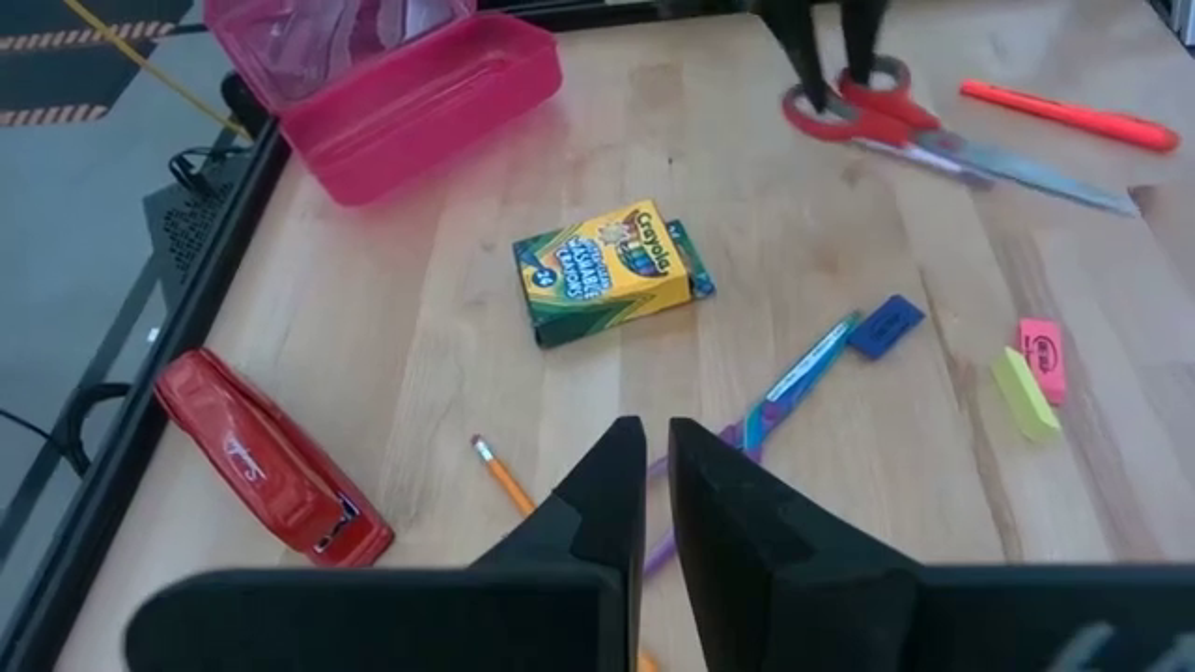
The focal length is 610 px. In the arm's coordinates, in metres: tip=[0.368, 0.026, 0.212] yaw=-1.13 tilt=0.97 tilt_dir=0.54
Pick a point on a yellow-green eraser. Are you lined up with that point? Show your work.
Yellow-green eraser: pixel (1035, 417)
Where the gripper would land if lowered straight down: (687, 642)
Offset right in the picture ≈ 0.178 m
Offset up in the picture ≈ 0.094 m
Picture right, in the arm's axes = (cos(yaw), sin(yaw)) = (cos(-1.13), sin(-1.13)) = (0.427, -0.904)
Picture up, in the arm's axes = (-sin(yaw), cos(yaw)) = (0.904, 0.427)
Move = offset right × picture right + offset up × picture up = 0.178 × (0.427, -0.904) + 0.094 × (0.904, 0.427) = (0.161, -0.121) m
New position = tip + move = (0.368, 0.026) + (0.161, -0.121) = (0.529, -0.095) m
Distance to move = √(0.161² + (-0.121)²) = 0.201 m
Lined up (within 0.02 m)? 0.201 ≥ 0.02, so no
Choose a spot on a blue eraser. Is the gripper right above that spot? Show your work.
Blue eraser: pixel (899, 316)
Where the gripper would land if lowered straight down: (687, 642)
Offset right in the picture ≈ 0.133 m
Offset up in the picture ≈ 0.165 m
Picture right, in the arm's axes = (cos(yaw), sin(yaw)) = (cos(-1.13), sin(-1.13)) = (0.427, -0.904)
Picture up, in the arm's axes = (-sin(yaw), cos(yaw)) = (0.904, 0.427)
Move = offset right × picture right + offset up × picture up = 0.133 × (0.427, -0.904) + 0.165 × (0.904, 0.427) = (0.206, -0.050) m
New position = tip + move = (0.368, 0.026) + (0.206, -0.050) = (0.574, -0.024) m
Distance to move = √(0.206² + (-0.050)²) = 0.212 m
Lined up (within 0.02 m)? 0.212 ≥ 0.02, so no
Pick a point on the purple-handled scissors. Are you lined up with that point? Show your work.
Purple-handled scissors: pixel (815, 357)
Where the gripper would land if lowered straight down: (687, 642)
Offset right in the picture ≈ 0.082 m
Offset up in the picture ≈ 0.143 m
Picture right, in the arm's axes = (cos(yaw), sin(yaw)) = (cos(-1.13), sin(-1.13)) = (0.427, -0.904)
Picture up, in the arm's axes = (-sin(yaw), cos(yaw)) = (0.904, 0.427)
Move = offset right × picture right + offset up × picture up = 0.082 × (0.427, -0.904) + 0.143 × (0.904, 0.427) = (0.164, -0.013) m
New position = tip + move = (0.368, 0.026) + (0.164, -0.013) = (0.532, 0.013) m
Distance to move = √(0.164² + (-0.013)²) = 0.165 m
Lined up (within 0.02 m)? 0.165 ≥ 0.02, so no
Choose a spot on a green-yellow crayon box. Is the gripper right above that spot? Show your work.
Green-yellow crayon box: pixel (611, 269)
Where the gripper would land if lowered straight down: (687, 642)
Offset right in the picture ≈ -0.030 m
Offset up in the picture ≈ 0.201 m
Picture right, in the arm's axes = (cos(yaw), sin(yaw)) = (cos(-1.13), sin(-1.13)) = (0.427, -0.904)
Picture up, in the arm's axes = (-sin(yaw), cos(yaw)) = (0.904, 0.427)
Move = offset right × picture right + offset up × picture up = -0.030 × (0.427, -0.904) + 0.201 × (0.904, 0.427) = (0.169, 0.113) m
New position = tip + move = (0.368, 0.026) + (0.169, 0.113) = (0.537, 0.139) m
Distance to move = √(0.169² + 0.113²) = 0.203 m
Lined up (within 0.02 m)? 0.203 ≥ 0.02, so no
